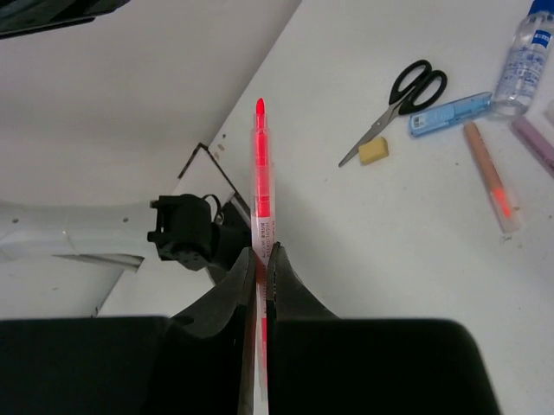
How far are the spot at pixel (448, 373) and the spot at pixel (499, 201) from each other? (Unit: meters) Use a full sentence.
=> The distance of the spot at pixel (448, 373) from the spot at pixel (499, 201) is about 0.318 m.
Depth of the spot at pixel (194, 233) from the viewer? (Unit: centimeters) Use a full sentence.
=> The camera sees the spot at pixel (194, 233) at a depth of 42.2 cm.
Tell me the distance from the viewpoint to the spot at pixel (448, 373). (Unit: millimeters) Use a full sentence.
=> Along the camera's viewing axis, the spot at pixel (448, 373) is 30 mm out.
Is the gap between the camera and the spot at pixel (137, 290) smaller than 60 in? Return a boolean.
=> true
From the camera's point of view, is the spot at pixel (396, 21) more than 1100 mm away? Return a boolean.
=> false
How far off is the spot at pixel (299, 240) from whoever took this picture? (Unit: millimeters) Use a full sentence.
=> In camera coordinates, the spot at pixel (299, 240) has a depth of 454 mm.
